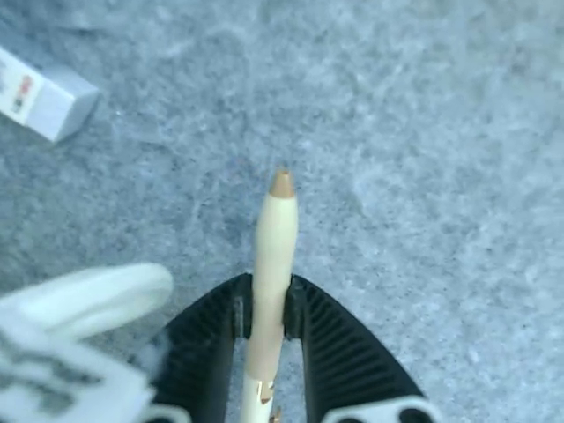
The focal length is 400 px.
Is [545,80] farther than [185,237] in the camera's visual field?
No

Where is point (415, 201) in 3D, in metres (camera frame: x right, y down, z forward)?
(0.041, -0.004, 0.132)

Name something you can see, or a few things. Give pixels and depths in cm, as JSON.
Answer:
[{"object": "small white eraser block", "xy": [40, 98], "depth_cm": 10.6}, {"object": "cream pen", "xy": [275, 229], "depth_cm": 10.4}]

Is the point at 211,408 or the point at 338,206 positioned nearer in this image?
the point at 211,408

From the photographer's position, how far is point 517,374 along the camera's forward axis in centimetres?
16.4

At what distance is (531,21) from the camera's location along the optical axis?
0.108m

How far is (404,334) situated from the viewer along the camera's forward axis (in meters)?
0.156

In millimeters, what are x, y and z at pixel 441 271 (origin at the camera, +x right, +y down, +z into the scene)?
(53, 22, 144)

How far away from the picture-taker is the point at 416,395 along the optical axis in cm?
7.9

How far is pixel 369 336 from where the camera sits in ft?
0.321

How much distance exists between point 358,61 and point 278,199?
48mm

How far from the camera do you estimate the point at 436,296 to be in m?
0.148

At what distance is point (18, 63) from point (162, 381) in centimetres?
8.8

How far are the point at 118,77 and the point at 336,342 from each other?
9.6 centimetres

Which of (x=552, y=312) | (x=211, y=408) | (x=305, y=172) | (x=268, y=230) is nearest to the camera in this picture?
(x=211, y=408)

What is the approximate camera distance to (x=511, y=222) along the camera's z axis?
135 millimetres

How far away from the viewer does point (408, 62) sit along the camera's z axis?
11.4cm

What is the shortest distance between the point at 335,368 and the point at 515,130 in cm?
9.0
